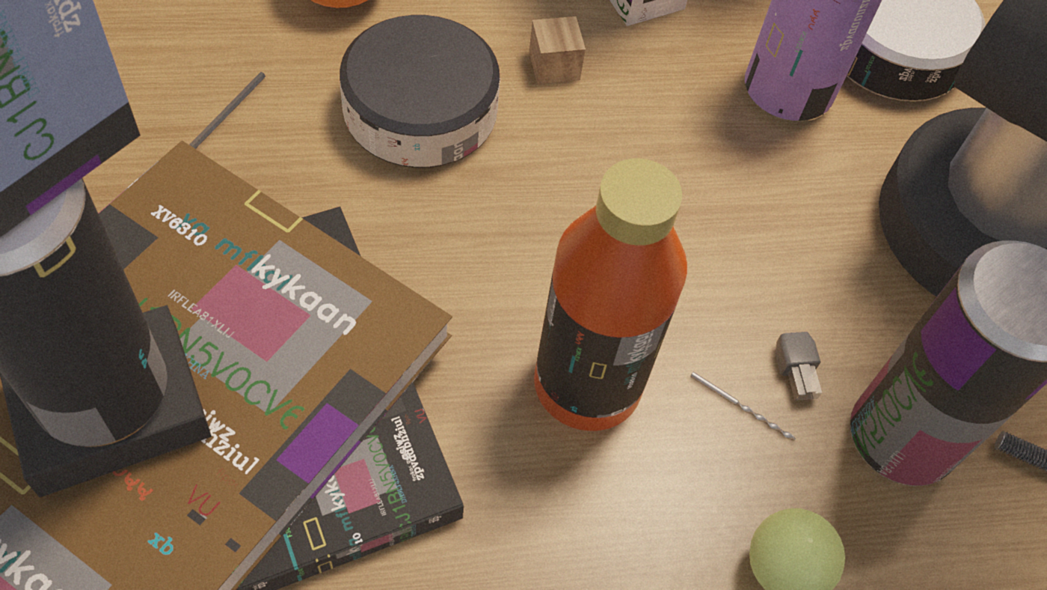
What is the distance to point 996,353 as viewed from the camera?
407mm

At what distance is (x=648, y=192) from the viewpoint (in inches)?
15.66

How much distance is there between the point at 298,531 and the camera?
0.463 meters

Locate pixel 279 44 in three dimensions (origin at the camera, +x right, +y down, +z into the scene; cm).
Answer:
(-14.0, -14.3, 62.5)

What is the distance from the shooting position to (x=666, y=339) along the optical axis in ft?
1.786

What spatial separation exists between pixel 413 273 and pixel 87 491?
0.186 metres

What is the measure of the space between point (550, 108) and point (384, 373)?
0.681 feet

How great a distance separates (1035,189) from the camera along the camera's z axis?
51.2cm

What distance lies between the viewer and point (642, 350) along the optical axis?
0.453 meters

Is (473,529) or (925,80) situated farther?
(925,80)

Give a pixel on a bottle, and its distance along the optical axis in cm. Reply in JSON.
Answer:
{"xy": [612, 298], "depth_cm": 41.9}

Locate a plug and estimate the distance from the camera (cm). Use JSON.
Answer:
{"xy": [799, 364], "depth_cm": 52.8}

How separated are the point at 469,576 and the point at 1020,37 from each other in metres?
0.327

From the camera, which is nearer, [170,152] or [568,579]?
[568,579]

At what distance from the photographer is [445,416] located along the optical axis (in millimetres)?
514

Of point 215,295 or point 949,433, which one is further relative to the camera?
point 215,295

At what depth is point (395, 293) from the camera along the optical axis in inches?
19.86

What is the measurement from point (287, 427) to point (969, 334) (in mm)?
277

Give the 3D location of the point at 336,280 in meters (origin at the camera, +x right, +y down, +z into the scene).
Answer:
(-0.086, -0.007, 0.506)
